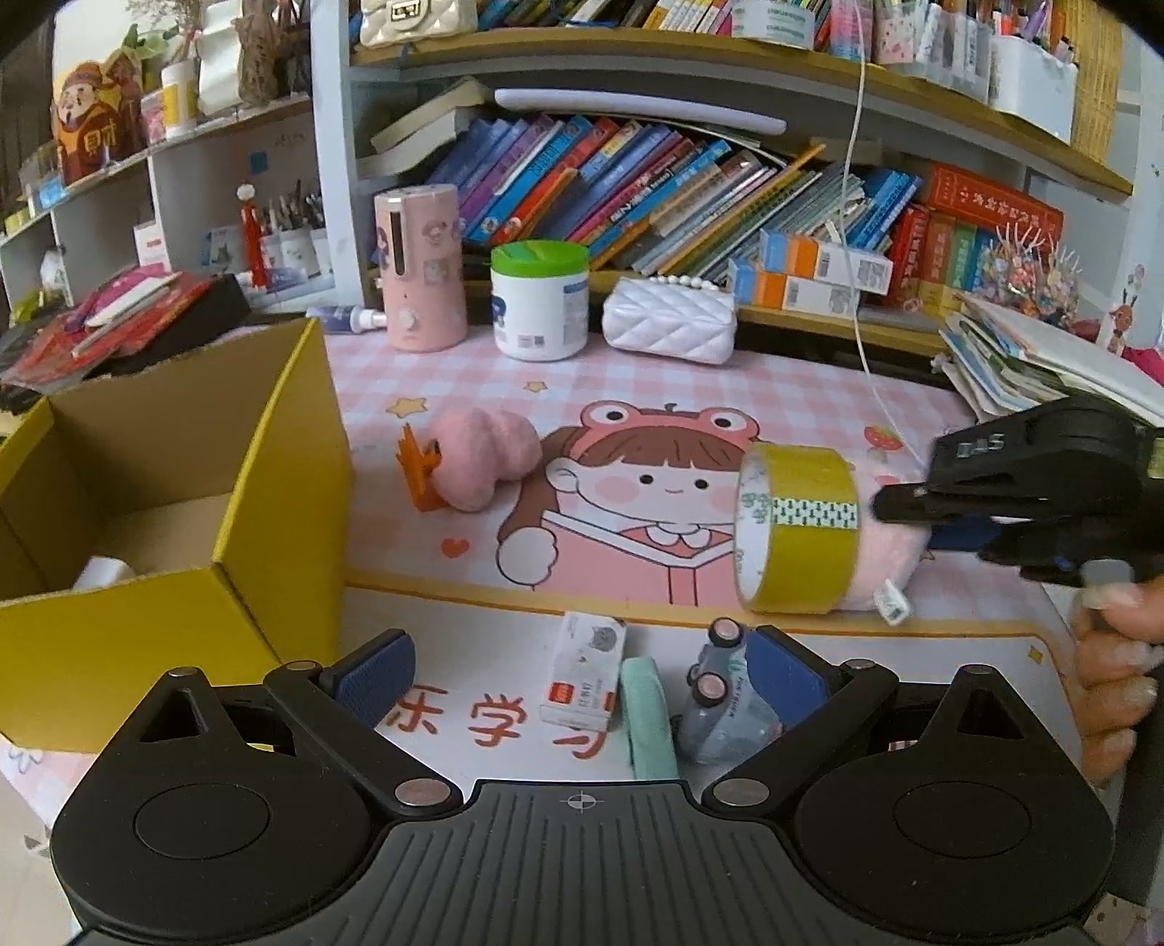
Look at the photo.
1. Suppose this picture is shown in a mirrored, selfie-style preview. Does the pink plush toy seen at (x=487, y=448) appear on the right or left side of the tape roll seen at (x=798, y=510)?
Right.
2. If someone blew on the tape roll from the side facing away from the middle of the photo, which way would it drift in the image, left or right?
Left.
